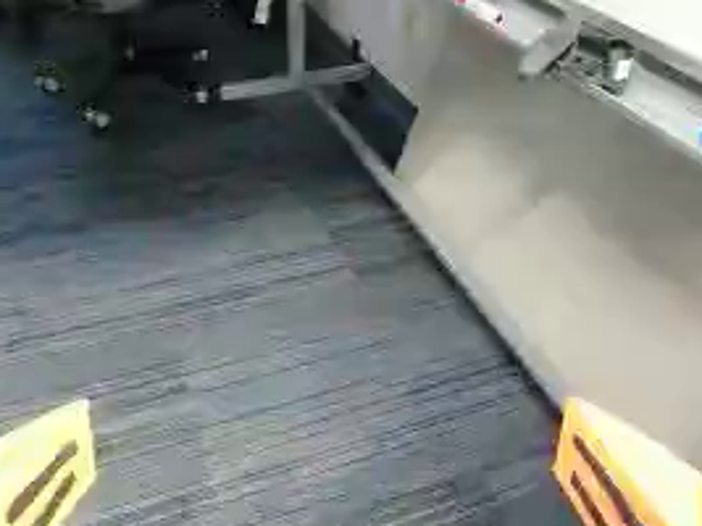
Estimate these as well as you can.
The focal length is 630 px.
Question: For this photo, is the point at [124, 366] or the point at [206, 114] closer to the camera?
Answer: the point at [124, 366]

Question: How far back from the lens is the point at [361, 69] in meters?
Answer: ~2.24 metres

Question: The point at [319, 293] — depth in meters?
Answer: ~1.50 metres

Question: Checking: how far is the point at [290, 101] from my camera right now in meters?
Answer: ~2.25 metres

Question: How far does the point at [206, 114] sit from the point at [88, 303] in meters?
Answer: ~0.95 metres

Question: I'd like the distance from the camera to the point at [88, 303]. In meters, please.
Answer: ~1.42 metres

